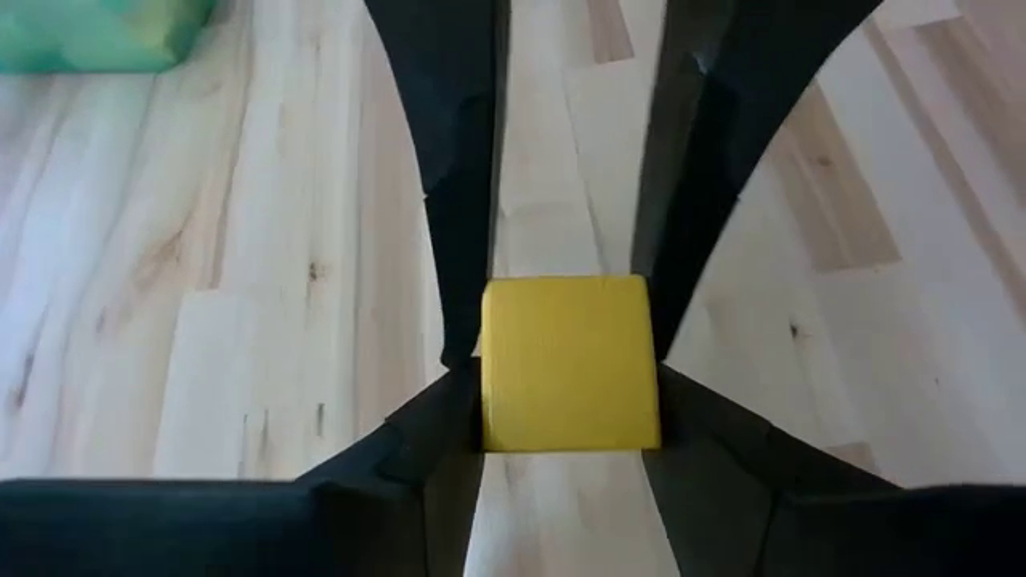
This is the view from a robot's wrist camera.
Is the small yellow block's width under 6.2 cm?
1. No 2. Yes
2

